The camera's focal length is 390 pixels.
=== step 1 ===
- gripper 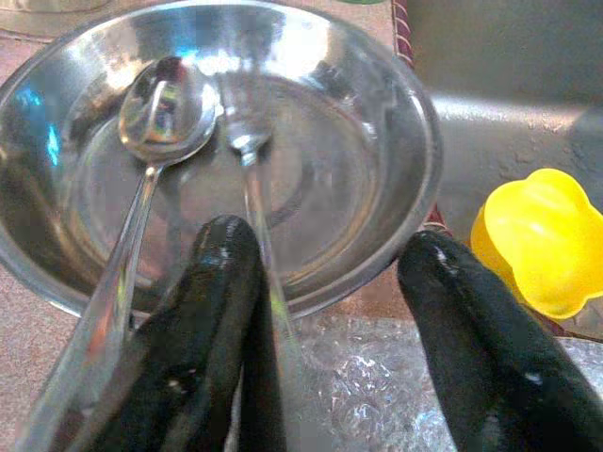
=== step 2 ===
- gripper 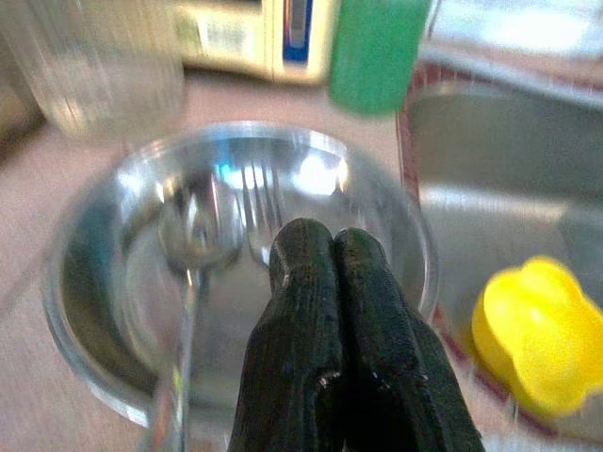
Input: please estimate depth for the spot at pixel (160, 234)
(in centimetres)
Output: 18.7 centimetres
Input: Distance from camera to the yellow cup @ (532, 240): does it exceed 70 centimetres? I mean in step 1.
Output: no
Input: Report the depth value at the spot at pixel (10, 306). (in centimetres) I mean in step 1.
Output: 13.0 centimetres
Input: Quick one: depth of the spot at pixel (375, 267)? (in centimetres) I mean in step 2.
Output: 7.8 centimetres
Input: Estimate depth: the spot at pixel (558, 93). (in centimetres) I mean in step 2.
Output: 35.1 centimetres
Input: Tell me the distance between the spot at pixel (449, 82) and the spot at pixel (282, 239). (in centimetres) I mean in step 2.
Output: 32.3 centimetres
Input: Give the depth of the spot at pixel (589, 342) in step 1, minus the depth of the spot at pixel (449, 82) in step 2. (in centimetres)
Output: -23.0 centimetres
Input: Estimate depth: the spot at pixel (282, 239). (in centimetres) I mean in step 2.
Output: 9.0 centimetres
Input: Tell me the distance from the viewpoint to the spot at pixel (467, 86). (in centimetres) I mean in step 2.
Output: 35.2 centimetres
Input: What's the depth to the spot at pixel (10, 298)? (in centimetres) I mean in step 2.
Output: 17.1 centimetres
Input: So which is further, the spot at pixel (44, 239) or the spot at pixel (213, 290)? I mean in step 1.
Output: the spot at pixel (44, 239)
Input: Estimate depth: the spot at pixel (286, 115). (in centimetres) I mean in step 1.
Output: 18.1 centimetres
